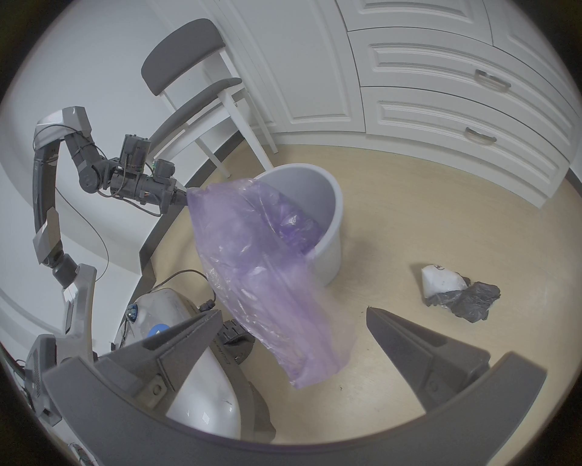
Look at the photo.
- Which is further off, the surface at <367, 166> or the surface at <361, 285>?
A) the surface at <361, 285> B) the surface at <367, 166>
- B
- How far away from the viewer does the surface at <285, 92> sit?
A) 193.7 centimeters B) 100.4 centimeters C) 52.0 centimeters
- C
- Estimate how far from the lens the surface at <312, 170> is.
A) 49.6 centimeters B) 90.5 centimeters C) 14.9 centimeters D) 27.2 centimeters
- D
- Estimate the true distance between the surface at <215, 344> and the surface at <361, 285>.
A) 54.1 centimeters B) 21.9 centimeters C) 13.9 centimeters D) 34.4 centimeters
- D
- Given the surface at <301, 114> and the surface at <242, 175>, return the one closer to the camera.
A) the surface at <301, 114> B) the surface at <242, 175>
- A
